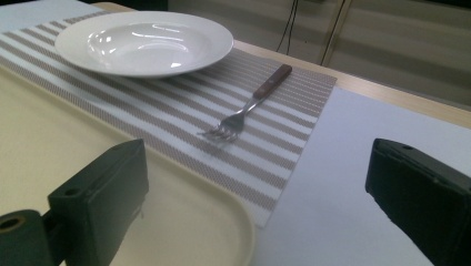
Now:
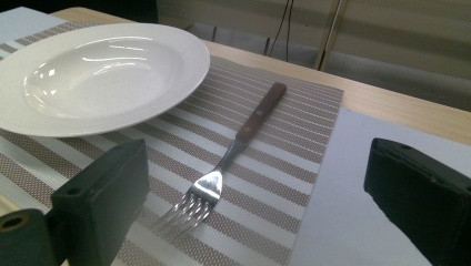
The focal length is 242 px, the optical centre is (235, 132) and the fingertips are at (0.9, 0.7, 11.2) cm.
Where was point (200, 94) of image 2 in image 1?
[221, 68]
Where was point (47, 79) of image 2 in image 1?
[104, 43]
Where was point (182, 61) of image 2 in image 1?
[210, 41]
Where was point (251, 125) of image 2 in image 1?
[265, 88]
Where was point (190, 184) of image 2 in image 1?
[220, 121]
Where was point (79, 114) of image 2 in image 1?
[127, 70]
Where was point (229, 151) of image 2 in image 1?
[248, 104]
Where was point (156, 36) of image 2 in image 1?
[190, 23]
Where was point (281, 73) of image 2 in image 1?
[286, 63]
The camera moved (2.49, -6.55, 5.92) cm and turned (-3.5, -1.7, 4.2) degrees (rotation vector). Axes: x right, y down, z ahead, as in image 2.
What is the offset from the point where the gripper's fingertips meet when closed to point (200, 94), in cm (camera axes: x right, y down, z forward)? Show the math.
Match in image 1: (221, 68)
Lens distortion: small
Without the rotation = (221, 68) rotated by (3.5, 1.7, -4.2) degrees = (223, 53)
Parallax in y = 53 − 94 = -41 px
Pixels from centre = 53 − 132 = -79 px
Depth = (focal length × move down − pixels from centre × move ahead) / parallax = (242 × (-6.55) − (-79) × 5.92) / (-41) = (-1585.1 − (-467.68)) / (-41) = -1117.42 / (-41) = 27.3 cm
Right of the camera = (x − centre x) × depth / focal length = (200 − 235) × 27.3 / 242 = -3.9 cm
Down from the camera = (y − centre y) × depth / focal length = (94 − 132) × 27.3 / 242 = -4.3 cm
Offset = (right, down, depth) − fingertips = (-3.9, -4.3, 27.3) − (0.9, 0.7, 11.2) = (-4.8, -5.0, 16.1) cm
Would the fingertips close on that exact spot? no
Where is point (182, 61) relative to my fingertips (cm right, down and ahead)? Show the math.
Match in image 1: (210, 41)
Lens distortion: small
Without the rotation = (210, 41) rotated by (3.5, 1.7, -4.2) degrees = (209, 26)
Parallax in y = 26 − 61 = -35 px
Pixels from centre = 26 − 132 = -106 px
Depth = (focal length × move down − pixels from centre × move ahead) / parallax = (242 × (-6.55) − (-106) × 5.92) / (-35) = (-1585.1 − (-627.52)) / (-35) = -957.58 / (-35) = 27.4 cm
Right of the camera = (x − centre x) × depth / focal length = (182 − 235) × 27.4 / 242 = -6.0 cm
Down from the camera = (y − centre y) × depth / focal length = (61 − 132) × 27.4 / 242 = -8.0 cm
Offset = (right, down, depth) − fingertips = (-6.0, -8.0, 27.4) − (0.9, 0.7, 11.2) = (-6.9, -8.7, 16.2) cm
Would the fingertips close on that exact spot? no
